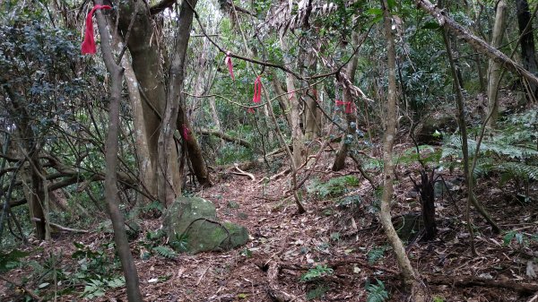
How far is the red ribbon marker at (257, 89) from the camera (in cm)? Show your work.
Edges: (259, 75), (256, 103)
Physical size across the view ≈ 36.9 cm
Size in the image = √((259 − 256)² + (103 − 75)²) = 28 px
Focal length ≈ 390 px
Distance from the camera = focal length × physical size ÷ size in the image = 390 × 36.9 ÷ 28 = 514.0 cm
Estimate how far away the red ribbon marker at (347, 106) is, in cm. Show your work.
Edges: (335, 104), (354, 107)
Physical size across the view ≈ 25.9 cm
Size in the image = √((354 − 335)² + (107 − 104)²) = 19 px
Distance from the camera = focal length × physical size ÷ size in the image = 390 × 25.9 ÷ 19 = 531.6 cm
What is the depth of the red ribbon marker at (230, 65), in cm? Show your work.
Edges: (227, 51), (232, 79)
Physical size across the view ≈ 34.5 cm
Size in the image = √((232 − 227)² + (79 − 51)²) = 28 px
Distance from the camera = focal length × physical size ÷ size in the image = 390 × 34.5 ÷ 28 = 480.5 cm
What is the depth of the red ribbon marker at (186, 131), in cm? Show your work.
Edges: (184, 124), (186, 140)
Physical size across the view ≈ 33.2 cm
Size in the image = √((186 − 184)² + (140 − 124)²) = 16 px
Distance from the camera = focal length × physical size ÷ size in the image = 390 × 33.2 ÷ 16 = 809.3 cm
